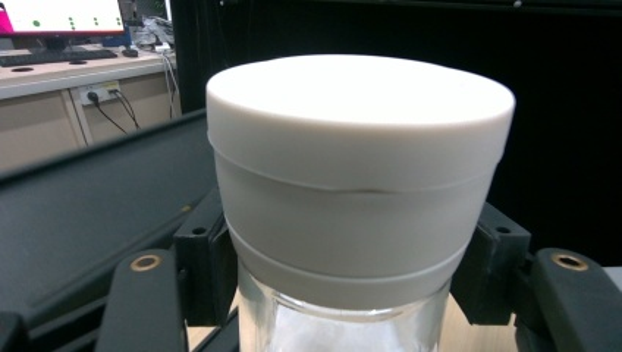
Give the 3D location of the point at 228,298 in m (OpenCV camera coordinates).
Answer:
(-0.021, 0.031, 0.081)

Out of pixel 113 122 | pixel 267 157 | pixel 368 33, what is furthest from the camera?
pixel 113 122

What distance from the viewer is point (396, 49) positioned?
1086mm

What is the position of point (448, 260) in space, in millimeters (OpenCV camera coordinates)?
(29, 18, 66)

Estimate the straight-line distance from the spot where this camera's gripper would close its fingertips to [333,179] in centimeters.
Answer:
6.3

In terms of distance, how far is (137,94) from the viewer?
5.051 feet

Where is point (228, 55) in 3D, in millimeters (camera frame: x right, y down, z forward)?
(-373, -547, 1431)

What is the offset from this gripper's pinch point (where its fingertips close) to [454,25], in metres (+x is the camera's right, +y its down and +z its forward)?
(0.429, -0.470, 0.857)

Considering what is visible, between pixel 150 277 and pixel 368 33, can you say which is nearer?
pixel 150 277

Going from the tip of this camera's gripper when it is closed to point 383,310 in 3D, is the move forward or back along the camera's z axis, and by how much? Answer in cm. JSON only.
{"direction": "back", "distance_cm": 4.8}

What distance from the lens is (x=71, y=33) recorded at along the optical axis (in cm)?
154.6

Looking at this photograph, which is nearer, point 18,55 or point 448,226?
point 448,226

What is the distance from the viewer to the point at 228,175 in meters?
0.06

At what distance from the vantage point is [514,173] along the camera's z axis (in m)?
0.95

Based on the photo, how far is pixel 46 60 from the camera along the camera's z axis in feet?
4.50

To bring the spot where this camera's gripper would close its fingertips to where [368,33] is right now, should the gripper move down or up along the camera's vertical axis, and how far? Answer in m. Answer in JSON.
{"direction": "up", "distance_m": 0.516}

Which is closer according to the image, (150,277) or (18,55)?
(150,277)

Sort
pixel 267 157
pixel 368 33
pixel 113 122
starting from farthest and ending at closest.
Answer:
1. pixel 113 122
2. pixel 368 33
3. pixel 267 157

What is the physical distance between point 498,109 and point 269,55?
1.42 metres

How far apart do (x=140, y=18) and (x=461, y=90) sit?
7.194ft

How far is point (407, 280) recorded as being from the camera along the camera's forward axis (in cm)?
6.3

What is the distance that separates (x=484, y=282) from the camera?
0.253ft

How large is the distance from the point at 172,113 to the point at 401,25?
1.26 metres

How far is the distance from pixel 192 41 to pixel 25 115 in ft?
2.28

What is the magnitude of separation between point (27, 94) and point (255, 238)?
1579mm

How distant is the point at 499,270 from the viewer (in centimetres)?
7.6
